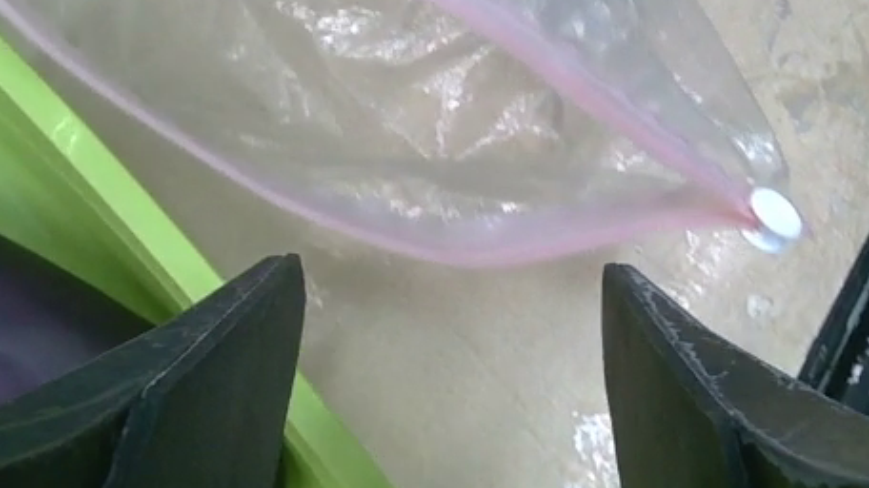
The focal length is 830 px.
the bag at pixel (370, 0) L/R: Left
